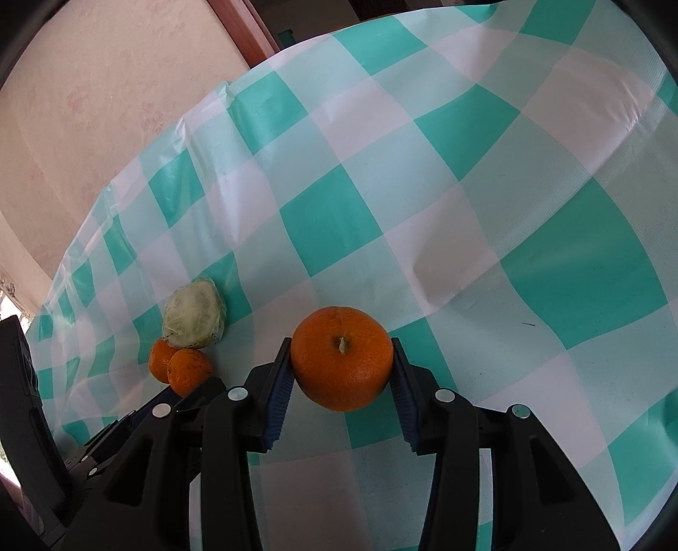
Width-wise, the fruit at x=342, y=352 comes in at 4.0 cm.
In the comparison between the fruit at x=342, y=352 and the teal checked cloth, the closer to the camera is the fruit.
